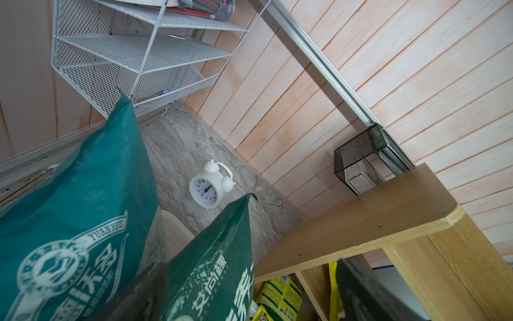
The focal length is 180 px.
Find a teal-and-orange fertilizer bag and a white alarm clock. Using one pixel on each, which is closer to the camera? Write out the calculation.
Teal-and-orange fertilizer bag: at (61, 274), depth ≈ 7.9 cm
White alarm clock: at (211, 185), depth ≈ 42.2 cm
Depths: 7.9 < 42.2
Answer: teal-and-orange fertilizer bag
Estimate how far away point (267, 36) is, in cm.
48.1
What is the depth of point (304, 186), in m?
0.666
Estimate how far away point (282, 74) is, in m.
0.516
